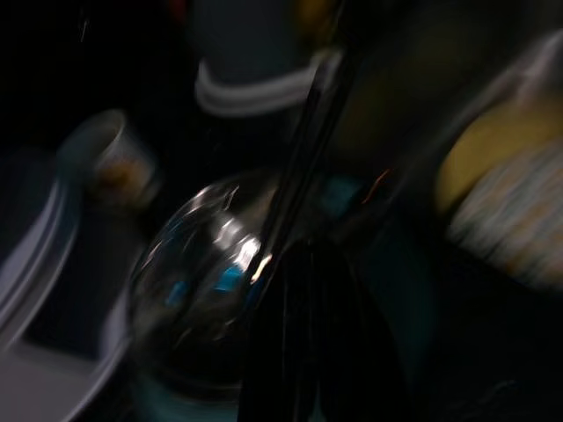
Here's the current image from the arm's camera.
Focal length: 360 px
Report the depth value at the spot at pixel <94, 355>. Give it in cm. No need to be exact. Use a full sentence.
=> Along the camera's viewing axis, the spot at pixel <94, 355> is 27 cm out.
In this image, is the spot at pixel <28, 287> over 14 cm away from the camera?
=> Yes.
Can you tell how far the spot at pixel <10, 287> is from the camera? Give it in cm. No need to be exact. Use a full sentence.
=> In camera coordinates, the spot at pixel <10, 287> has a depth of 22 cm.
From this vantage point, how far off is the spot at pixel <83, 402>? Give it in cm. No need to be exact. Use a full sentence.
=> The spot at pixel <83, 402> appears at a camera distance of 26 cm.
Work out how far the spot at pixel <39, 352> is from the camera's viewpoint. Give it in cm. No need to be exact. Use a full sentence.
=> Seen from the camera, the spot at pixel <39, 352> lies at a depth of 23 cm.
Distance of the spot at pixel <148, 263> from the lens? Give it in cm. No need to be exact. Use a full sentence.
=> The distance from the camera to the spot at pixel <148, 263> is 25 cm.
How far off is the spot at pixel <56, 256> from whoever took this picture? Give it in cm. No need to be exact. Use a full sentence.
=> Judging by eye, the spot at pixel <56, 256> is 25 cm from the camera.
